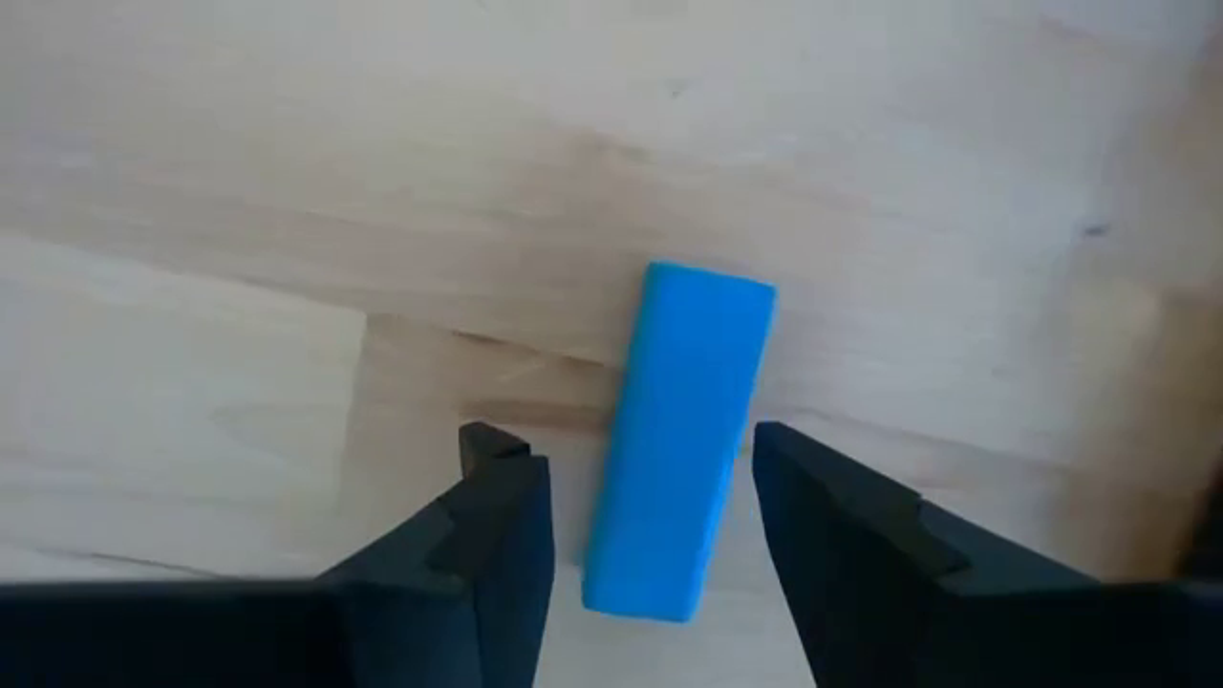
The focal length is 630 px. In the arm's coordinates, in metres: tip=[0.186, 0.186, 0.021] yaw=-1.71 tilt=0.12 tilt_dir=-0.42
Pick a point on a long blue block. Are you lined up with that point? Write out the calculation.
Long blue block: pixel (708, 308)
Spot straight below the gripper: (660, 420)
Gap right in the picture ~ 0.009 m
Gap up in the picture ~ 0.022 m
Picture right, in the arm's axes = (cos(yaw), sin(yaw)) = (cos(-1.71), sin(-1.71)) = (-0.139, -0.990)
Picture up, in the arm's axes = (-sin(yaw), cos(yaw)) = (0.990, -0.139)
Move = gap right * picture right + gap up * picture up = 0.009 * (-0.139, -0.990) + 0.022 * (0.990, -0.139) = (0.021, -0.012) m
Target = tip + move = (0.186, 0.186) + (0.021, -0.012) = (0.207, 0.174) m
Length of the move = sqrt(0.021**2 + (-0.012)**2) = 0.024 m
Lined up (within 0.02 m)? 0.024 >= 0.02, so no
